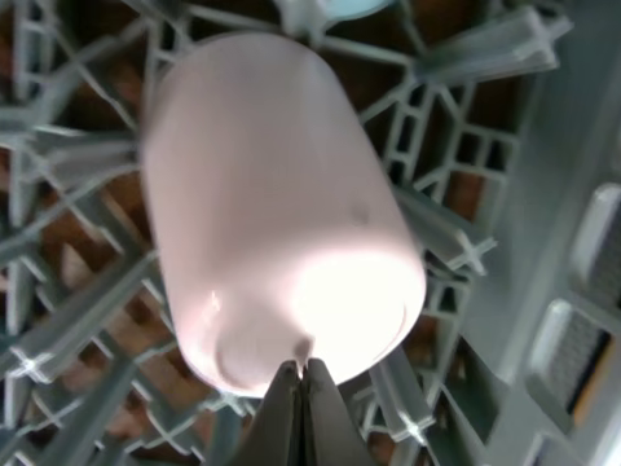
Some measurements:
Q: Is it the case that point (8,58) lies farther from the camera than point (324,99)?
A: Yes
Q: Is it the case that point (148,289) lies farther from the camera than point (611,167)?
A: Yes
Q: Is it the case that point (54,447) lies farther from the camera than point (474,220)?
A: No
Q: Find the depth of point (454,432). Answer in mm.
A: 194 millimetres
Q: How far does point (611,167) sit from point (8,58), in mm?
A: 225 millimetres
